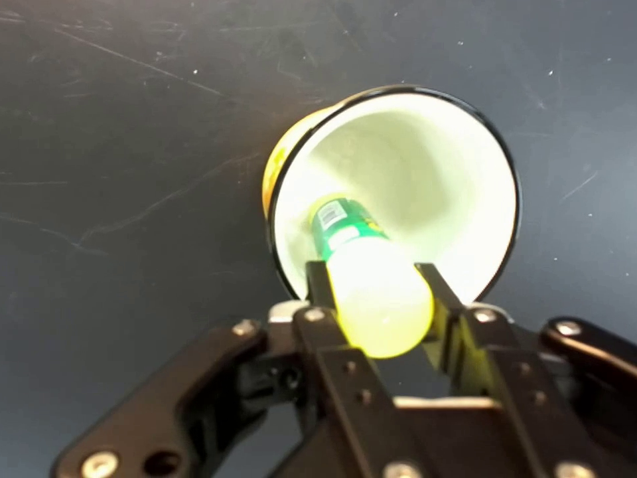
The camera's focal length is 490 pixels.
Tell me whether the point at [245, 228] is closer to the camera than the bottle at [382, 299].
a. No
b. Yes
a
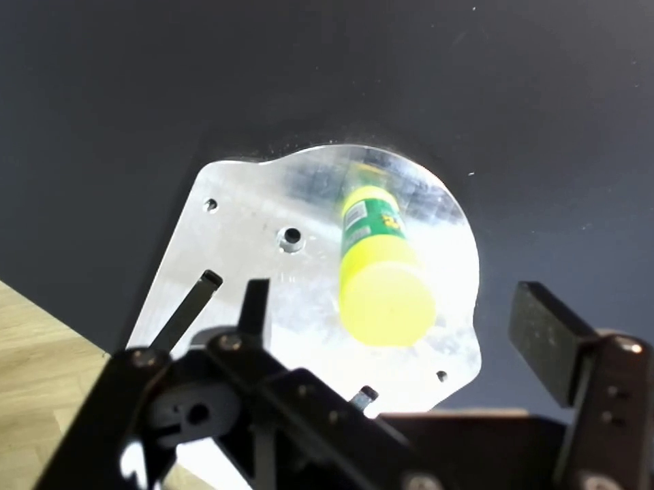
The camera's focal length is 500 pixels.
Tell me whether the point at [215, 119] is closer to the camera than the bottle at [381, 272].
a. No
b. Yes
a
